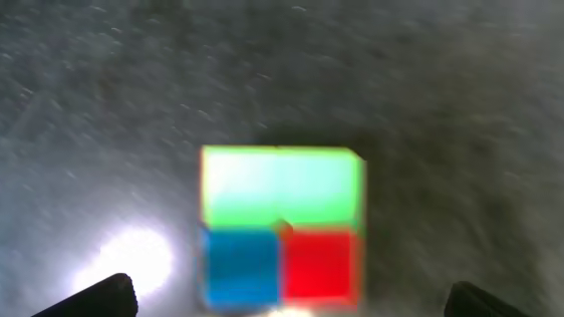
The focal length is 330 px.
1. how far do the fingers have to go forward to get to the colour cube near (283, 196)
approx. 17 mm
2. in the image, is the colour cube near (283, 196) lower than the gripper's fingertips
no
